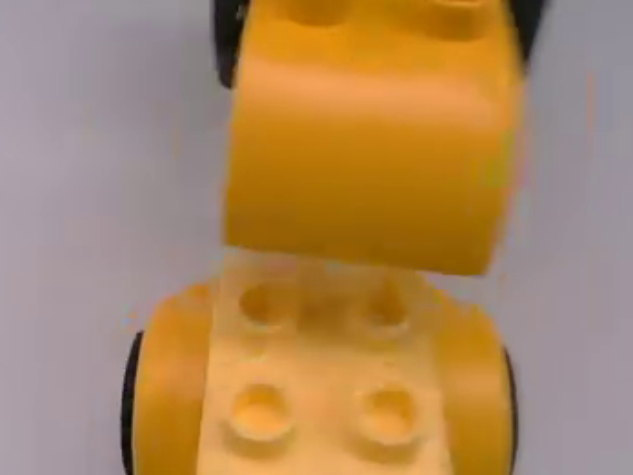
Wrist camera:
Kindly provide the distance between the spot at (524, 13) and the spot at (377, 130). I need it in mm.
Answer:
35 mm.
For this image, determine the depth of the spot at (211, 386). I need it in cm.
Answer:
9.5 cm.
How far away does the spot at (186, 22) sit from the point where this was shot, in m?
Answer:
0.233 m.
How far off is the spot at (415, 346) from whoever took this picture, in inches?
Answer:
4.0 in.
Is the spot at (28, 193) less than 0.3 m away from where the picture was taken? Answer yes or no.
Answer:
Yes.
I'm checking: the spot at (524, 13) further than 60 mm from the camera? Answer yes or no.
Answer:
Yes.
